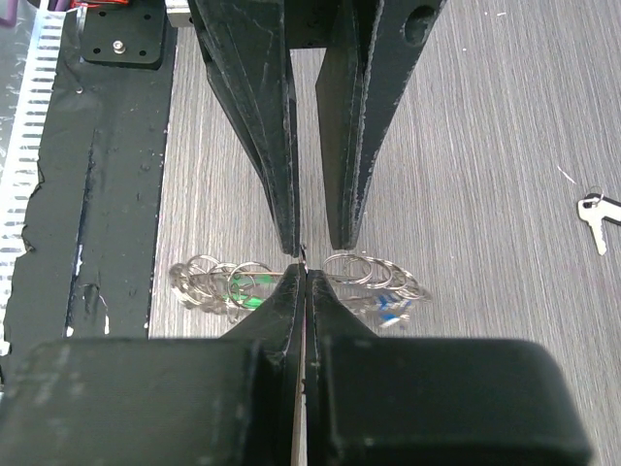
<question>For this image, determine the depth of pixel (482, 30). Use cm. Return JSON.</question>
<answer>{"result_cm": 39.1}</answer>
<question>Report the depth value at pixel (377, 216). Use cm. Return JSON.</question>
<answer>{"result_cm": 33.0}</answer>
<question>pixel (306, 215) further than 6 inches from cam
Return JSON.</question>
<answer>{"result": true}</answer>
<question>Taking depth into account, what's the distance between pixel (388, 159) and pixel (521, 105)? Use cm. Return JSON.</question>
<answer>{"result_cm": 15.3}</answer>
